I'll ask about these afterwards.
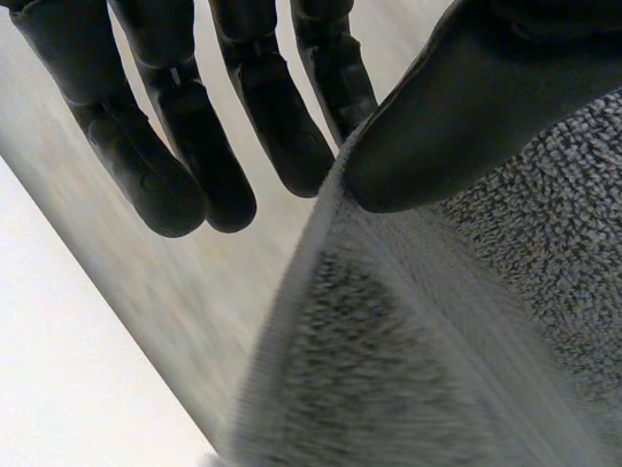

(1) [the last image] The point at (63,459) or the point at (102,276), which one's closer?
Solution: The point at (63,459).
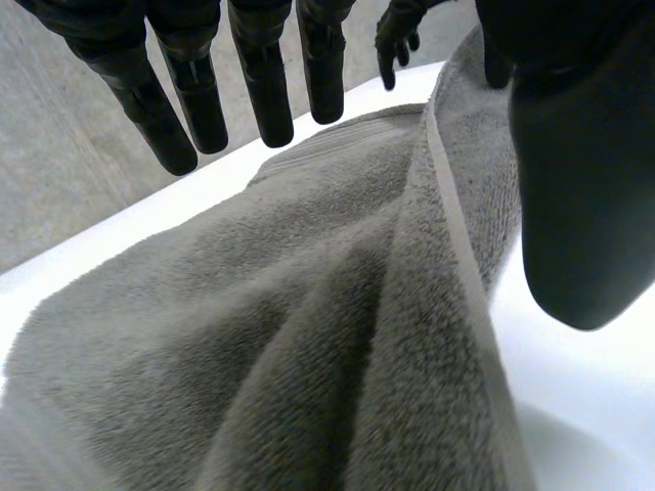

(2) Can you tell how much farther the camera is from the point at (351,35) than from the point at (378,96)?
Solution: Around 18.0 centimeters.
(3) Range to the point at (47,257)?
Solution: Around 60.2 centimeters.
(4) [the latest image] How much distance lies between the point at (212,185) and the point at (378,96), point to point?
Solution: Around 34.1 centimeters.
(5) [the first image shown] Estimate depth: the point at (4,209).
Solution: Around 66.0 centimeters.
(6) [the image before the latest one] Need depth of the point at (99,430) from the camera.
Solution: Around 56.2 centimeters.
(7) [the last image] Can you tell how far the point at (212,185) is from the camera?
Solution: Around 64.1 centimeters.
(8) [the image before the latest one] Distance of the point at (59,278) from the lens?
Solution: Around 64.8 centimeters.
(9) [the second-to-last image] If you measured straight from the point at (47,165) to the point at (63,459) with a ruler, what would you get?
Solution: Around 42.6 centimeters.
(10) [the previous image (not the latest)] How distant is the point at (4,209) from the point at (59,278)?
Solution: Around 13.7 centimeters.
